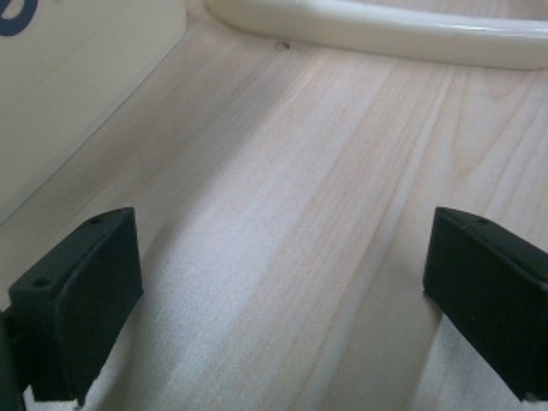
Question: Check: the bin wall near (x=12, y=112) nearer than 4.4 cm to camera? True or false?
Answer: false

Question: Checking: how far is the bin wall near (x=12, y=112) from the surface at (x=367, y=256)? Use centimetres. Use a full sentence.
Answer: In the real scene, the bin wall near (x=12, y=112) and the surface at (x=367, y=256) are separated by 10.5 cm, point to point.

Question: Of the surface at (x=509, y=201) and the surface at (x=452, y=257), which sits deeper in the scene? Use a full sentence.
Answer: Of the surface at (x=509, y=201) and the surface at (x=452, y=257), the one farther from the camera is the surface at (x=509, y=201).

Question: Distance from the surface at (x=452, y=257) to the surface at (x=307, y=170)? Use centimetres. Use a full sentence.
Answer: From the surface at (x=307, y=170) to the surface at (x=452, y=257) it is 5.5 cm.

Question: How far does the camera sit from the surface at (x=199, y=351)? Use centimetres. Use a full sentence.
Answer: The surface at (x=199, y=351) lies at roughly 9.3 cm from the camera.

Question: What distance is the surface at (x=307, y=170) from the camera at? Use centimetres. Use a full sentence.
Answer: The distance between the lens and the surface at (x=307, y=170) is 12.4 cm.

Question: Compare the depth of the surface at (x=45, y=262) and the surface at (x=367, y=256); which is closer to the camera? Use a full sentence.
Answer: Looking at the surface at (x=45, y=262) and the surface at (x=367, y=256), what sits nearer the lens is the surface at (x=45, y=262).

